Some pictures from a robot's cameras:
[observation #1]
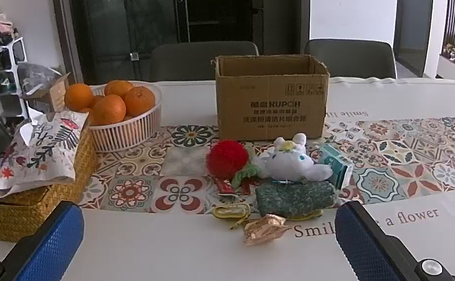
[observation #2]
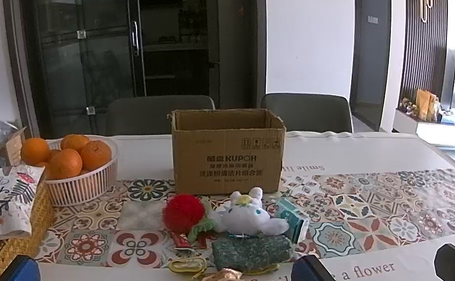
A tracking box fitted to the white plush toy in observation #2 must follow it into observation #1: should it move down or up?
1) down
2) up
2
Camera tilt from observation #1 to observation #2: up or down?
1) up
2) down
1
